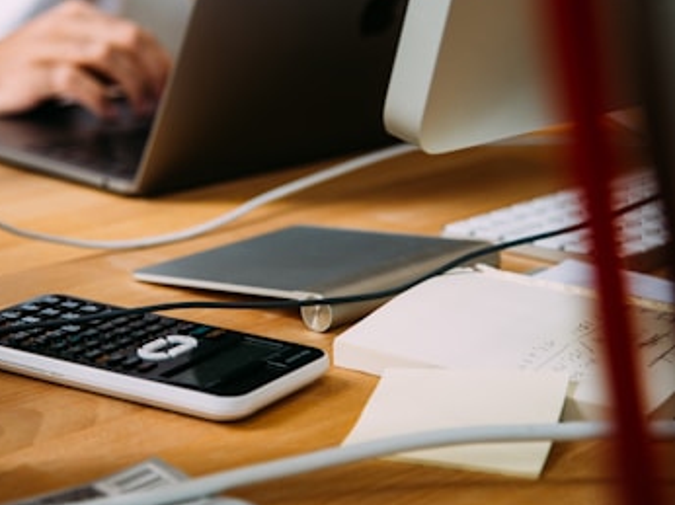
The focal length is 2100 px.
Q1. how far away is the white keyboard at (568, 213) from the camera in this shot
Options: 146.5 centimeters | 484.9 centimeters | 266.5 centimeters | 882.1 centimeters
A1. 146.5 centimeters

